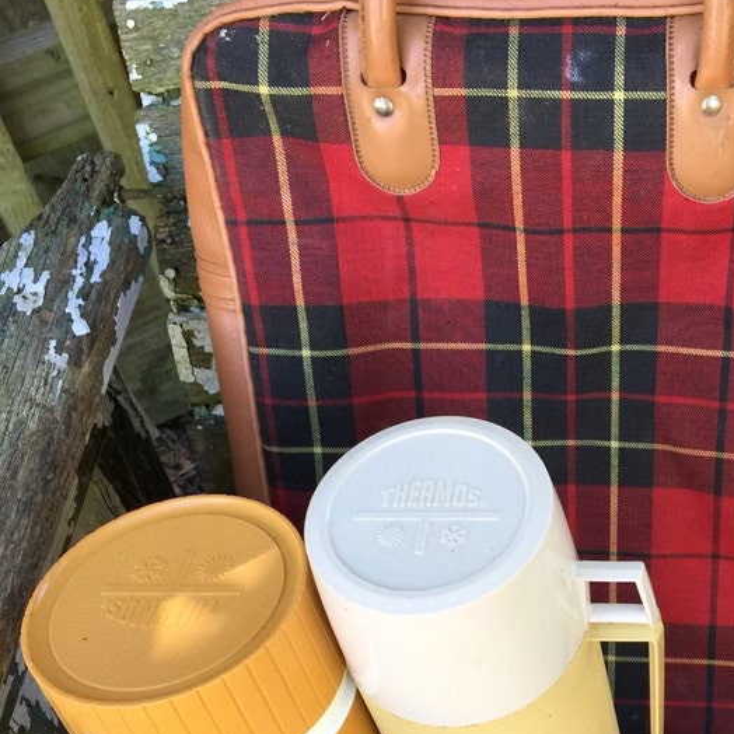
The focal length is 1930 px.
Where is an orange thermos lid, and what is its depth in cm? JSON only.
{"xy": [182, 643], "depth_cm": 66.2}
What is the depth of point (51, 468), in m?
0.78
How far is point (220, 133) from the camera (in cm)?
75.6
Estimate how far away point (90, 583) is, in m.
0.69
